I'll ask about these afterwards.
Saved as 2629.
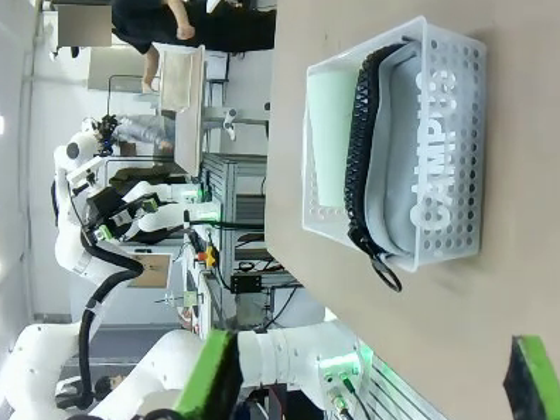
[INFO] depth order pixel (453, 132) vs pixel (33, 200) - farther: pixel (33, 200)
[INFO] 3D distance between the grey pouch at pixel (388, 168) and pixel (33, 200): 555.5 cm
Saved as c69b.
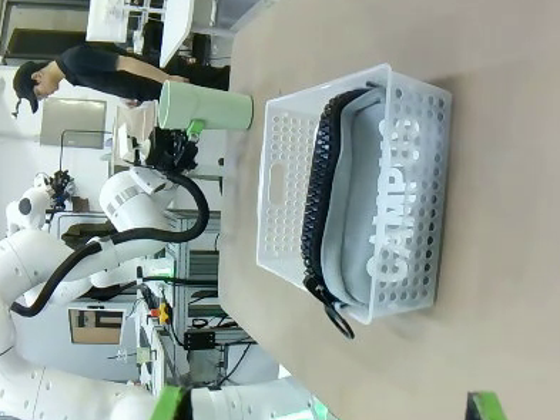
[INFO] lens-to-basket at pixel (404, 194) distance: 41.4 cm
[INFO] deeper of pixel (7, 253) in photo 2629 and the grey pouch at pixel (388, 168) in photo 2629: pixel (7, 253) in photo 2629
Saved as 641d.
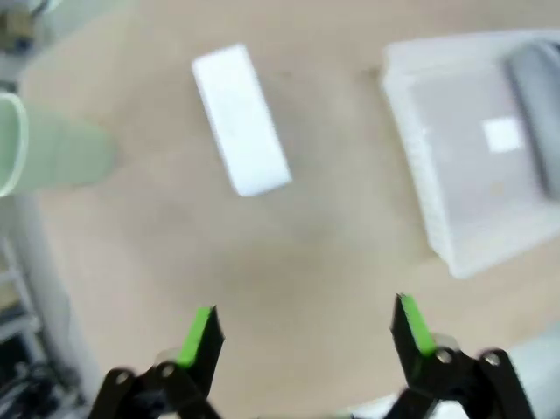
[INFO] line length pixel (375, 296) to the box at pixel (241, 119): 23.8 cm
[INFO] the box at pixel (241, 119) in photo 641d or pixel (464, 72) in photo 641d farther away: pixel (464, 72) in photo 641d
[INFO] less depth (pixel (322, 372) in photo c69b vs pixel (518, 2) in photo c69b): pixel (518, 2) in photo c69b
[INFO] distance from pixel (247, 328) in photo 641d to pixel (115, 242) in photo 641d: 19.3 cm
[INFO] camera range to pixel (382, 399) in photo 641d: 35.4 cm
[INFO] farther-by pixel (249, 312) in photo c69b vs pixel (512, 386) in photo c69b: 57.7 cm
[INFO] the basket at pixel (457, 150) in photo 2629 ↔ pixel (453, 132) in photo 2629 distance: 1.7 cm
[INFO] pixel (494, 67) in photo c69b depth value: 38.0 cm
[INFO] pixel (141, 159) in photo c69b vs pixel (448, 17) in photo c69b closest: pixel (448, 17) in photo c69b
